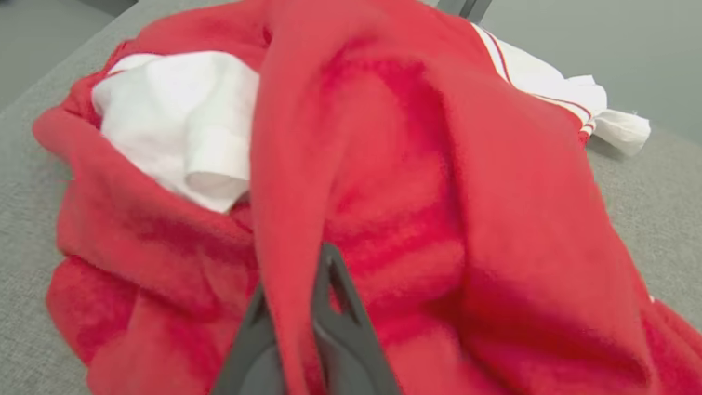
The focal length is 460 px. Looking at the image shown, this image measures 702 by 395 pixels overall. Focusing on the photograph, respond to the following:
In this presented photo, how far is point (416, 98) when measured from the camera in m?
0.150

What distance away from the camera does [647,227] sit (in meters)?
0.253

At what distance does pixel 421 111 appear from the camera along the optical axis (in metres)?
0.150

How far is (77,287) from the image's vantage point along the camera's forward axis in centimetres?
14.4

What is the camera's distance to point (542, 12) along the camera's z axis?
1.966 feet

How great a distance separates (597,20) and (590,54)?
42 millimetres

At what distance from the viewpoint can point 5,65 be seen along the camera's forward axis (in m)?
0.686

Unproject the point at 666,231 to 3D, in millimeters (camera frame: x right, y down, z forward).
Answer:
(162, 18, 255)

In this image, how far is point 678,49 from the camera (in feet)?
1.930

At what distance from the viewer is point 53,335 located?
5.73 inches

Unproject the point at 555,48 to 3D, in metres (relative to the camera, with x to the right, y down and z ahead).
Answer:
(0.255, -0.187, 0.624)

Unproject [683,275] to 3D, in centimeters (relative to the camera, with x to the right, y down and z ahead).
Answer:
(16.0, 3.8, 23.6)

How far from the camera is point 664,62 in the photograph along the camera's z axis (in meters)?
0.601
